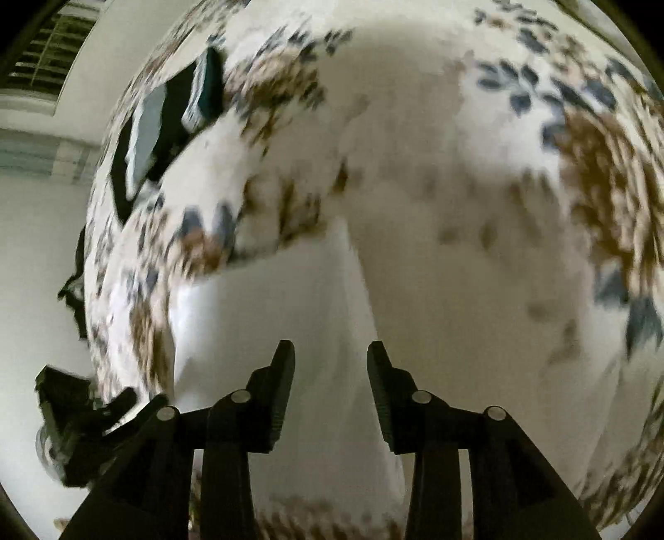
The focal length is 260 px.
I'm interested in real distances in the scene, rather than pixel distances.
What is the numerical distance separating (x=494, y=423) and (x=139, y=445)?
10.4 centimetres

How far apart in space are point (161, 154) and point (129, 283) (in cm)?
22.6

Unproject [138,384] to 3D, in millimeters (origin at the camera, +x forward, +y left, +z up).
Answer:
(335, 342, -184)

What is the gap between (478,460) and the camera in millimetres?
50

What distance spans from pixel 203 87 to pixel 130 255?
1.003 feet

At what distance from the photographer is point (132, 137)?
0.310 metres

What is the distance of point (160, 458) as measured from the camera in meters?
0.044

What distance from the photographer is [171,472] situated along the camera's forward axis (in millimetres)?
43

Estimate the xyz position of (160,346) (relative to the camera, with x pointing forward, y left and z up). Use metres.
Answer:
(0.285, 0.229, -0.088)

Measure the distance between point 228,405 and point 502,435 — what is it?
8.3 centimetres

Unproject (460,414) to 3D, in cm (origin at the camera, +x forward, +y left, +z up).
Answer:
(6.5, -4.1, -4.2)

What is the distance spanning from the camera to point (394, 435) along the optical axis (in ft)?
0.220

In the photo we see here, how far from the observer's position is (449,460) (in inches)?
1.94

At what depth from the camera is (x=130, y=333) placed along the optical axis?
0.345 m

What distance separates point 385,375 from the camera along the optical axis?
9.0 centimetres

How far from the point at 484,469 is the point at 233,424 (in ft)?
0.236

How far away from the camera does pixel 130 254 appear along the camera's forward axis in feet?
1.151
